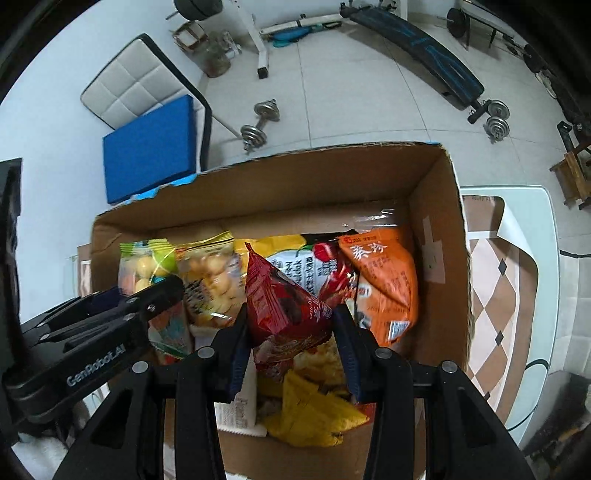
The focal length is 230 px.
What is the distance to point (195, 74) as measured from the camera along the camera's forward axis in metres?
1.17

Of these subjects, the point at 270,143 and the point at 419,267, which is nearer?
the point at 419,267

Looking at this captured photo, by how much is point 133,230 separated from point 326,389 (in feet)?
0.96

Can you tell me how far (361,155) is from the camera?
0.13 m

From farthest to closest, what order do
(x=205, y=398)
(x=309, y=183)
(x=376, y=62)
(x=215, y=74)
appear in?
(x=215, y=74) > (x=376, y=62) > (x=309, y=183) > (x=205, y=398)

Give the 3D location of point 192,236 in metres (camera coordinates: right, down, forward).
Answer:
(-0.131, -0.017, 0.269)

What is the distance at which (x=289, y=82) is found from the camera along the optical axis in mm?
1057

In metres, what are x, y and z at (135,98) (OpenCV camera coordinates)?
(-0.569, -0.537, 0.514)

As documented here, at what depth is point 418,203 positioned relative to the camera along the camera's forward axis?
17.2 cm

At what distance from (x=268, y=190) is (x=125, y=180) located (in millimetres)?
724

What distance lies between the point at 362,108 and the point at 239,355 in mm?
1176

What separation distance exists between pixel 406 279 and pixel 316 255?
8.0 centimetres

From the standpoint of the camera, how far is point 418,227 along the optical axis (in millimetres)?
180

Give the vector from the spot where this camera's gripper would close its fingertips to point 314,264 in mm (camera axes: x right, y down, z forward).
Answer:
(14, -24, 69)

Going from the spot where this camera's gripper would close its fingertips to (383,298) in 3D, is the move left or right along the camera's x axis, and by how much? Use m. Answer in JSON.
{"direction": "right", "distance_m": 0.067}

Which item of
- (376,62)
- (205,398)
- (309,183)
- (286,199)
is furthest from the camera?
(376,62)

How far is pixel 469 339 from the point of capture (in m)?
0.10

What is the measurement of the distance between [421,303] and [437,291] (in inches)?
1.73

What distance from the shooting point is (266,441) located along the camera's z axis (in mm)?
178

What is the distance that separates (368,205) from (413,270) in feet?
0.28

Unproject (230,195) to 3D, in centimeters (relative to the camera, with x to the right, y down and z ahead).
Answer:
(-5.5, -4.6, 18.3)

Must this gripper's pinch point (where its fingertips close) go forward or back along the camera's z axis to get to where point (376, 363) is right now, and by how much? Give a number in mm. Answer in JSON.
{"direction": "back", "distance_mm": 60}

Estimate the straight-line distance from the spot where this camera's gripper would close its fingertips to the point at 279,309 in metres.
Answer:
0.04

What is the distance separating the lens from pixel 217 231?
0.851 feet

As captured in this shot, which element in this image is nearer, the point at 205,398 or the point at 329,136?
the point at 205,398

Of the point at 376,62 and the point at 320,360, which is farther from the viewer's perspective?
the point at 376,62

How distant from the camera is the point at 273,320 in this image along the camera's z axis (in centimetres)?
9.2
